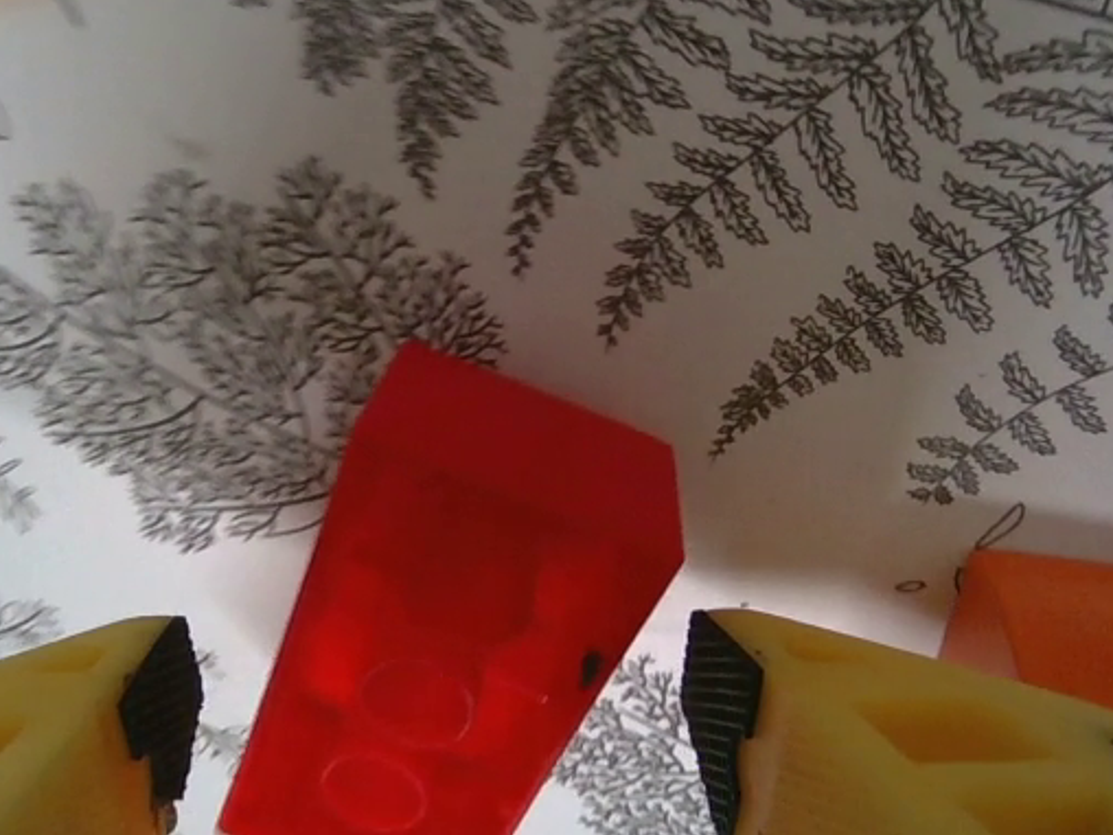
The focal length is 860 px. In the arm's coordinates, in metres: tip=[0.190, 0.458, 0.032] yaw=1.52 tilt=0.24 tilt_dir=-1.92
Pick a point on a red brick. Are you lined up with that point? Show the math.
Red brick: pixel (459, 612)
Where the gripper would land: (442, 651)
Gap right in the image ≈ 0.003 m
Gap up in the image ≈ 0.011 m
Image right, in the arm's axes = (cos(yaw), sin(yaw)) = (cos(1.52), sin(1.52)) = (0.051, 0.999)
Image up, in the arm's axes = (-sin(yaw), cos(yaw)) = (-0.999, 0.051)
Move = gap right × image right + gap up × image up = 0.003 × (0.051, 0.999) + 0.011 × (-0.999, 0.051) = (-0.011, 0.004) m
Target = tip + move = (0.190, 0.458) + (-0.011, 0.004) = (0.179, 0.462) m
Distance to move = √((-0.011)² + 0.004²) = 0.012 m
Lined up (within 0.02 m)? 0.012 < 0.02, so yes
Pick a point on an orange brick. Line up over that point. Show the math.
Orange brick: pixel (1041, 623)
Where the gripper would land: (442, 651)
Gap right in the image ≈ 0.062 m
Gap up in the image ≈ 0.006 m
Image right, in the arm's axes = (cos(yaw), sin(yaw)) = (cos(1.52), sin(1.52)) = (0.051, 0.999)
Image up, in the arm's axes = (-sin(yaw), cos(yaw)) = (-0.999, 0.051)
Move = gap right × image right + gap up × image up = 0.062 × (0.051, 0.999) + 0.006 × (-0.999, 0.051) = (-0.003, 0.062) m
Target = tip + move = (0.190, 0.458) + (-0.003, 0.062) = (0.187, 0.520) m
Distance to move = √((-0.003)² + 0.062²) = 0.062 m
Lined up before the move (within 0.02 m)? 0.062 ≥ 0.02, so no
